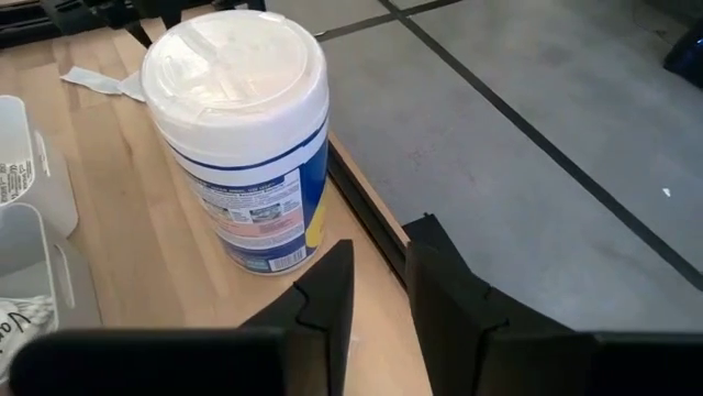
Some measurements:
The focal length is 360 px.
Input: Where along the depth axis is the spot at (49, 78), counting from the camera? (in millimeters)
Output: Approximately 473 mm.
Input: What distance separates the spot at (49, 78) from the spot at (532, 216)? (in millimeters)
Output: Approximately 1501 mm.
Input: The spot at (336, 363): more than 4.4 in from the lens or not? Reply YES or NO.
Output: NO.
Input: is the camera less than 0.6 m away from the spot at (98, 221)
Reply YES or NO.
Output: YES.
